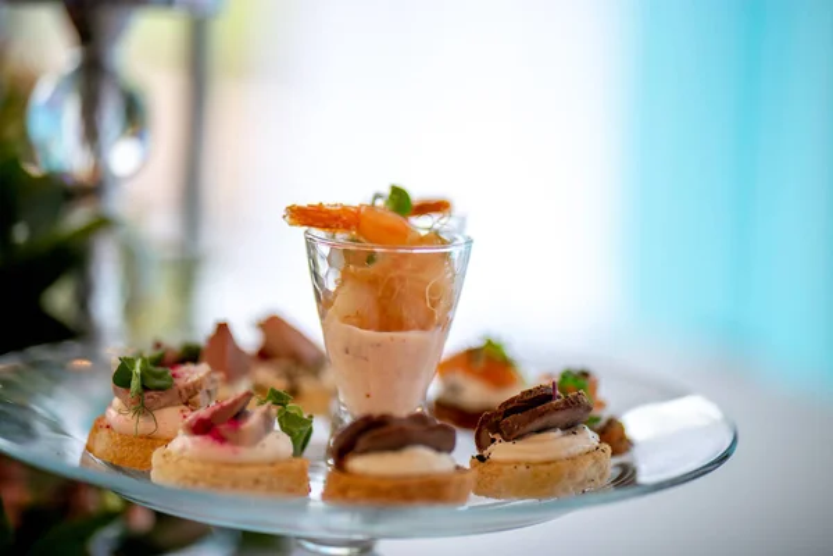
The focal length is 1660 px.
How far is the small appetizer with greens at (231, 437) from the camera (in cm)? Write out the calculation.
Edge pixels: (152, 454), (309, 463)
Physical span ≈ 5.0 cm
Span in pixels = √((309 - 152)² + (463 - 454)²) = 157 px
Distance = focal length · physical span / span in pixels = 1660 · 5.0 / 157 = 52.9 cm
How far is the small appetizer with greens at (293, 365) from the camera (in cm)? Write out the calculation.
Edge pixels: (259, 321), (327, 414)
Physical span ≈ 5.1 cm
Span in pixels = √((327 - 259)² + (414 - 321)²) = 115 px
Distance = focal length · physical span / span in pixels = 1660 · 5.1 / 115 = 73.6 cm
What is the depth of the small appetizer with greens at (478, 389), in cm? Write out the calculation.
Edge pixels: (434, 412), (508, 353)
Physical span ≈ 4.1 cm
Span in pixels = √((508 - 434)² + (412 - 353)²) = 95 px
Distance = focal length · physical span / span in pixels = 1660 · 4.1 / 95 = 71.6 cm
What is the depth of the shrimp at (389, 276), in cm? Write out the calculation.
Edge pixels: (285, 210), (447, 315)
Physical span ≈ 6.6 cm
Span in pixels = √((447 - 285)² + (315 - 210)²) = 193 px
Distance = focal length · physical span / span in pixels = 1660 · 6.6 / 193 = 56.8 cm
